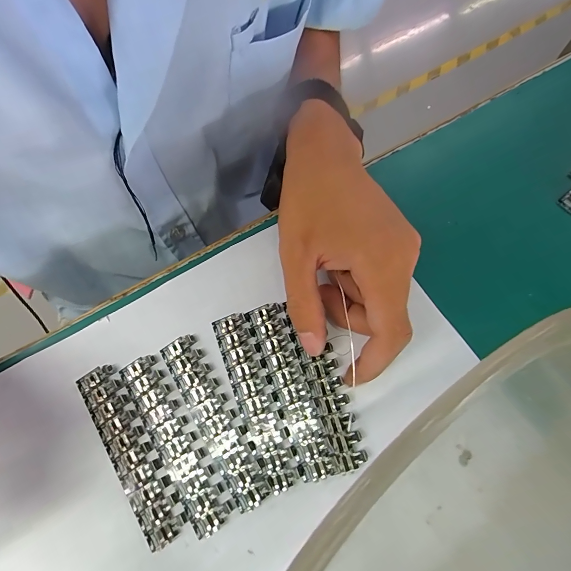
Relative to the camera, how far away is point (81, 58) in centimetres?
16.9

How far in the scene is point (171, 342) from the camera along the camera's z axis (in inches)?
9.07

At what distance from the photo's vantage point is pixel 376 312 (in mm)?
185

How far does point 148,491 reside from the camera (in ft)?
0.657

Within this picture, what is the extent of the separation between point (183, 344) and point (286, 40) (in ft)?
0.709

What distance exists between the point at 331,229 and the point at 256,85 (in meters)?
0.131

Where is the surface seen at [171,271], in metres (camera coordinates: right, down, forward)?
(-0.085, -0.010, 0.256)

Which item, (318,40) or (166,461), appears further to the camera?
(318,40)

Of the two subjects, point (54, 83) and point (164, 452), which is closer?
point (54, 83)

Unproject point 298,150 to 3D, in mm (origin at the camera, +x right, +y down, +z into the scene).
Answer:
(9, -89, 227)

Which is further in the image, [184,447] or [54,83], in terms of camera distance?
[184,447]

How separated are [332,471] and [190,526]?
3.42 inches

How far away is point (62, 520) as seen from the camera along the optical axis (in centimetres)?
20.2

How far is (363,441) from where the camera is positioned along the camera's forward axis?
207 millimetres

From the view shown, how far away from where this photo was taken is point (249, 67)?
0.741 feet

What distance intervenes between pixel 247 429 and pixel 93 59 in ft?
0.718

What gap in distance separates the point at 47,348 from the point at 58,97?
154mm

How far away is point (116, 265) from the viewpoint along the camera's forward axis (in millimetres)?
308

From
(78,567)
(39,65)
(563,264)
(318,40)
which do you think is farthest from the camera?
(563,264)

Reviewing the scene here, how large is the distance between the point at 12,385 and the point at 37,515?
78 mm

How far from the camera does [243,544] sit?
0.193m

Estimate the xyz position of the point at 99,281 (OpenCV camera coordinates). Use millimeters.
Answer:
(-169, -4, 312)

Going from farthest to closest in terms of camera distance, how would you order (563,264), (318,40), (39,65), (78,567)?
(563,264) > (318,40) > (78,567) > (39,65)
